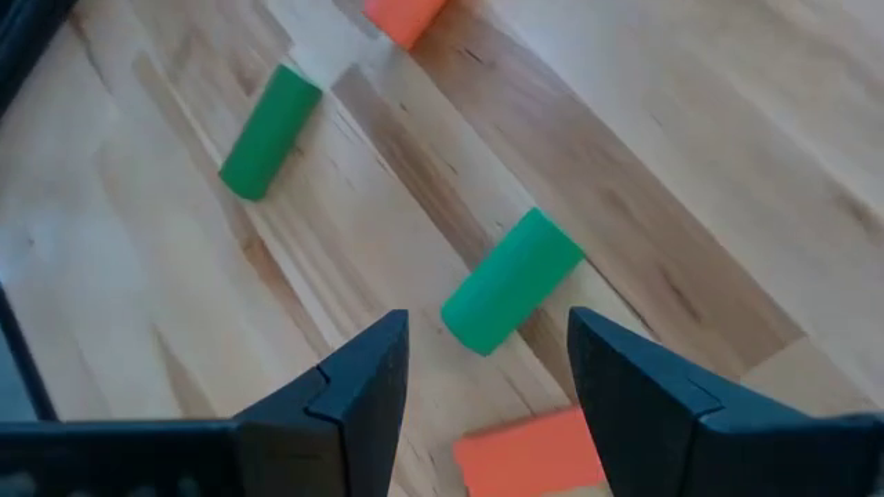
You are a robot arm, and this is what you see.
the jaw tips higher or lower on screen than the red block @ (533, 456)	Higher.
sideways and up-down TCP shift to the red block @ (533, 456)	2.5cm to the right and 9.0cm down.
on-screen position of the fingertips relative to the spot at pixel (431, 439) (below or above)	Above.
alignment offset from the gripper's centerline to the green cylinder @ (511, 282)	1.5cm to the right and 2.0cm down.
